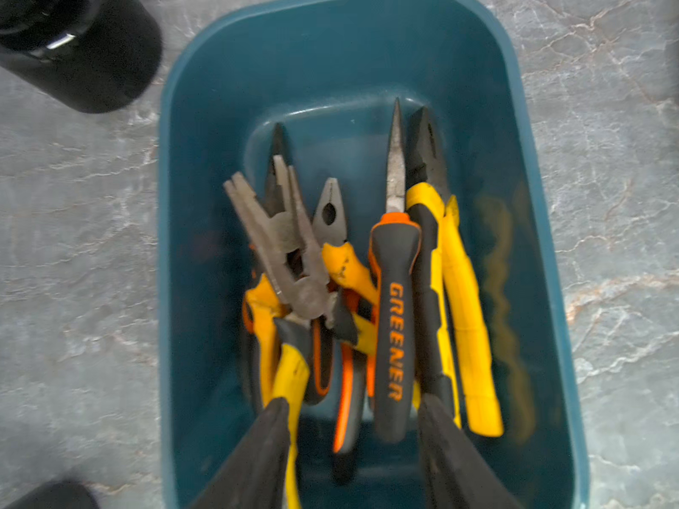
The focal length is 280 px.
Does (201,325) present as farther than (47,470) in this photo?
No

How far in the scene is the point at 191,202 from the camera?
0.144 m

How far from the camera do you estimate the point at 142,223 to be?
20.7 centimetres

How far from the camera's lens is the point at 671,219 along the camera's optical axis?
167 mm

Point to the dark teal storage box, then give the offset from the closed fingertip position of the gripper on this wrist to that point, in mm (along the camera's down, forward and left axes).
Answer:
(166, 221), offset (-63, 34, 80)

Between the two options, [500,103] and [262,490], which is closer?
[262,490]

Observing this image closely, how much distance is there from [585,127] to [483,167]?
9.2 cm

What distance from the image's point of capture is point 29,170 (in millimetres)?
222

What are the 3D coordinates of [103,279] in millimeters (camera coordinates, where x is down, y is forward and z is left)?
(16, 206, 165)

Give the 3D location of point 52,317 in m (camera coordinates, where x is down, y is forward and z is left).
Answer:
(0.041, 0.208, 0.202)

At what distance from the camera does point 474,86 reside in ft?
0.480

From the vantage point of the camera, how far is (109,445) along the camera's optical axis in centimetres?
19.4

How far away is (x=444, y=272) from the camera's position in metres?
0.163

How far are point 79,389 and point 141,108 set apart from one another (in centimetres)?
19.1

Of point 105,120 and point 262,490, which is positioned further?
point 105,120

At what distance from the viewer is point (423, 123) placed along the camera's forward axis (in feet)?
0.559

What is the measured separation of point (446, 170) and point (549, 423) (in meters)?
0.129

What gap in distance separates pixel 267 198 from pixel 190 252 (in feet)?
0.155
